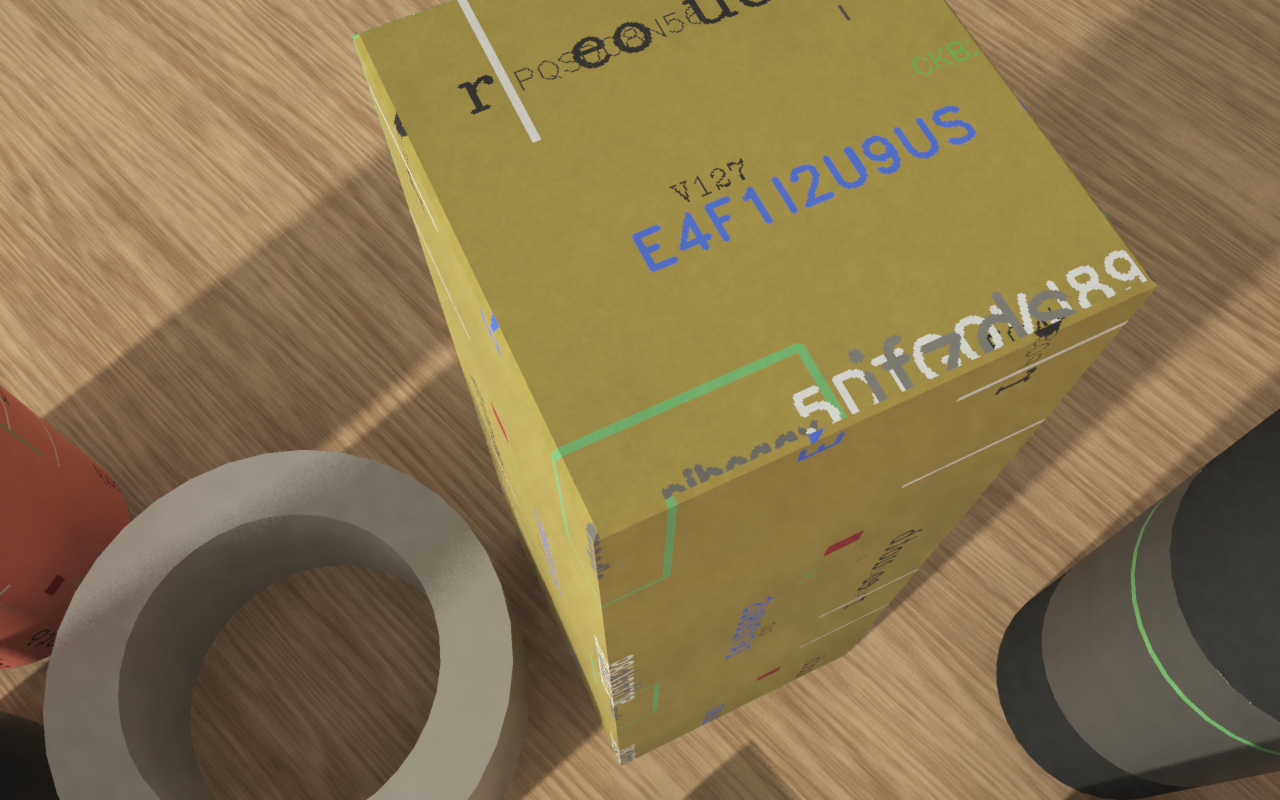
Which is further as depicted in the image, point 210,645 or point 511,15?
point 210,645

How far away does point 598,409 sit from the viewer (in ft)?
0.403

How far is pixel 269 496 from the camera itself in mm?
292

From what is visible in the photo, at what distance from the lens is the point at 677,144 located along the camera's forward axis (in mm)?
136

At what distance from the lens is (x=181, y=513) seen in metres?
0.290

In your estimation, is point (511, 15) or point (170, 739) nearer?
point (511, 15)

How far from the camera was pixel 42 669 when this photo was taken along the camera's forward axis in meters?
0.322

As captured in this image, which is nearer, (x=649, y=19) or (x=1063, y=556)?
(x=649, y=19)

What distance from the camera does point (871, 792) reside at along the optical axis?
12.19 inches

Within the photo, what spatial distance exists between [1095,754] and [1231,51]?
0.266m

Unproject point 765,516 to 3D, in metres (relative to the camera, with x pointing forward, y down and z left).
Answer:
(0.141, 0.014, -0.015)

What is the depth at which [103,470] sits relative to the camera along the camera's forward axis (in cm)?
33.6

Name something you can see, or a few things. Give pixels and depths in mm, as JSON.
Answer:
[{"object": "box", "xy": [738, 310], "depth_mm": 127}]

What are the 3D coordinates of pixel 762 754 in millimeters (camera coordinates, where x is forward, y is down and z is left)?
(314, 96, -33)

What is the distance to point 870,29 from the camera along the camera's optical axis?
143 mm

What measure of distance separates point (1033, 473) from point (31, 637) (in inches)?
11.18

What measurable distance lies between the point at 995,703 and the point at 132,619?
226 millimetres

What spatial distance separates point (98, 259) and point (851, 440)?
32.0 cm
